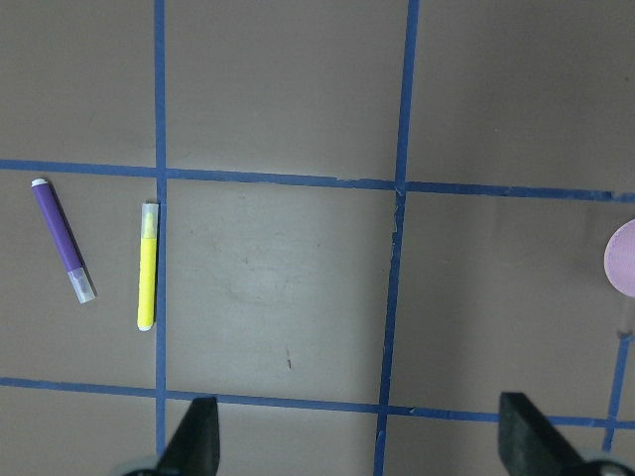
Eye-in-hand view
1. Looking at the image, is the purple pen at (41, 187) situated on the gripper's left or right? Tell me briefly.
To reach the purple pen at (41, 187), the hand has to go left.
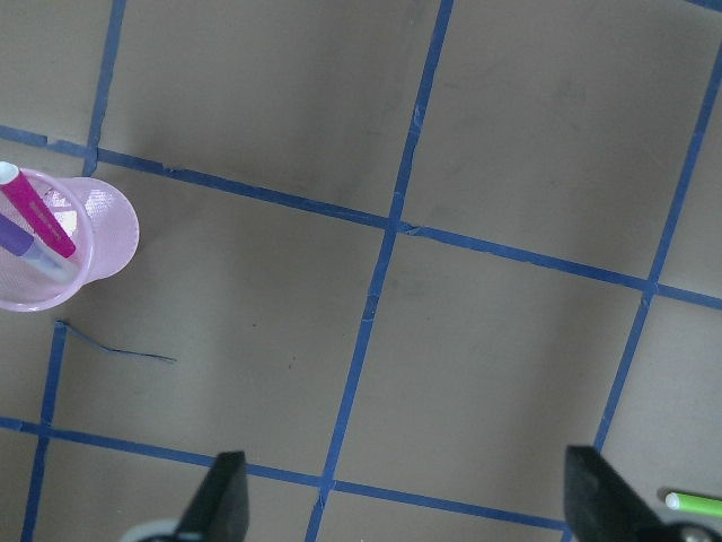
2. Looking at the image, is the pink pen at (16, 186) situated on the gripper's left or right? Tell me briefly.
To reach the pink pen at (16, 186), the hand has to go left.
